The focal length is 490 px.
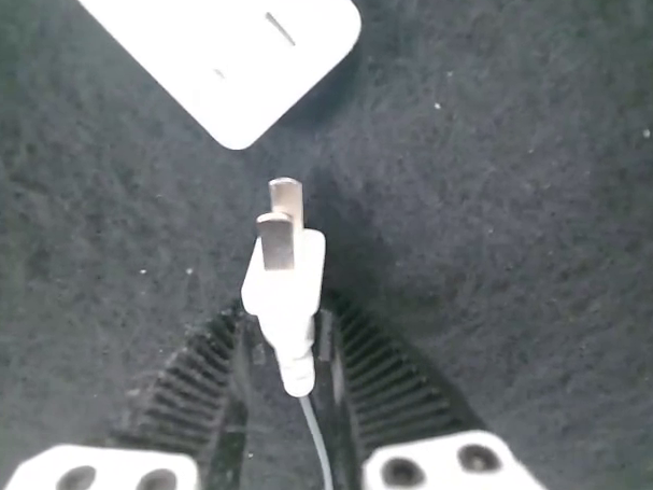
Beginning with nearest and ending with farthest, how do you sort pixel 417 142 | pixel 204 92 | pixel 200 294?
1. pixel 204 92
2. pixel 417 142
3. pixel 200 294

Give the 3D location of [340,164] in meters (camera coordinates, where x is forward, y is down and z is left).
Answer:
(0.105, -0.017, -0.003)

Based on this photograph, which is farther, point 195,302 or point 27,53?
point 195,302

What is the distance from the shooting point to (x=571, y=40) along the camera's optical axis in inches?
3.58

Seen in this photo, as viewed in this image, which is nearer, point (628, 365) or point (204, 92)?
point (204, 92)

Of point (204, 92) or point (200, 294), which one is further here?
point (200, 294)

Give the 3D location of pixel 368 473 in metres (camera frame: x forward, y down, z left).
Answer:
(0.075, 0.035, -0.006)

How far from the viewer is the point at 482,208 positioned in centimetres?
10.8

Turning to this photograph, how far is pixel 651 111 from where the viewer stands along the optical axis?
0.10 meters

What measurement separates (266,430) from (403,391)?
2.63 inches

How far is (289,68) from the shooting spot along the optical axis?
0.249 ft

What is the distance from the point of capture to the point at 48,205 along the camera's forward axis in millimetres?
113

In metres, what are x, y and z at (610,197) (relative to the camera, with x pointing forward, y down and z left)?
(0.106, -0.010, -0.061)

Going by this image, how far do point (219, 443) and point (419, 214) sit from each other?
0.203 ft

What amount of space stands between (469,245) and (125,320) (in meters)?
0.09

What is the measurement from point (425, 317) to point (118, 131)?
0.08m

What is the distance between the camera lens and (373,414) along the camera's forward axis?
0.09m

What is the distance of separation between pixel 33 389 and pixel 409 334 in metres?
0.11

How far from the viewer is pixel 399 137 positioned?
0.10 meters

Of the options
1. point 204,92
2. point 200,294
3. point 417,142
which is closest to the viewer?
point 204,92

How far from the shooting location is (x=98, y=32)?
9.4 cm

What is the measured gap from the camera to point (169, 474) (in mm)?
74

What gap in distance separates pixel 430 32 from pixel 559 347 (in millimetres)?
84
